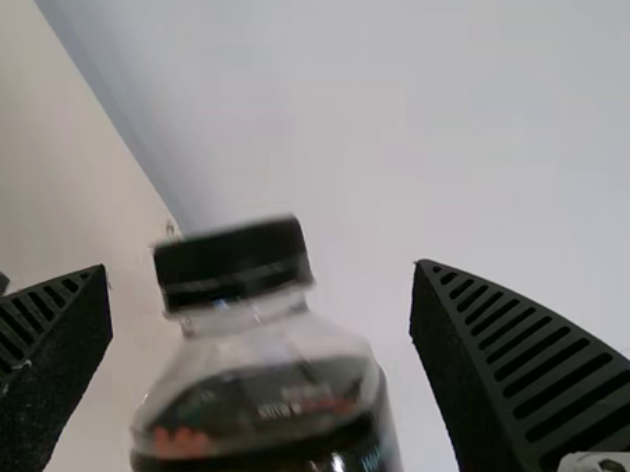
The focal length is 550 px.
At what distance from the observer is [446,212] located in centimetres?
66.0

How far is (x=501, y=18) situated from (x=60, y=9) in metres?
0.38

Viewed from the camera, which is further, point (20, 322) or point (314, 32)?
point (314, 32)

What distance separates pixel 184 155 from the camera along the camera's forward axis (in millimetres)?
625

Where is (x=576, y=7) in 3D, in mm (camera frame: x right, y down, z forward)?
(216, -189, 467)

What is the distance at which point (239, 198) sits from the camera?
0.68 meters

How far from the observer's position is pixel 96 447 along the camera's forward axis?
51.0cm

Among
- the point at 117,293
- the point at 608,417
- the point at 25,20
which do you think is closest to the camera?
the point at 608,417

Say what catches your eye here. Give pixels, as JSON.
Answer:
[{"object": "black cap", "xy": [230, 262]}]

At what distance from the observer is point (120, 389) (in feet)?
1.82

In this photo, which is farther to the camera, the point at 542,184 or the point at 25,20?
the point at 542,184

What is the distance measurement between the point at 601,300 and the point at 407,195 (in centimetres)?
34.9

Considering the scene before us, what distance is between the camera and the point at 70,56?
520mm

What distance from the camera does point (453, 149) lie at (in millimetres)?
589

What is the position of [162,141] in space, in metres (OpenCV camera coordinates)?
(-0.172, -0.106, 0.611)

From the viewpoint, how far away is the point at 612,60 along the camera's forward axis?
1.653 feet

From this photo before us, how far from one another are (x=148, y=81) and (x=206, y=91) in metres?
0.06

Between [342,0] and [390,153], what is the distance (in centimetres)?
18.4
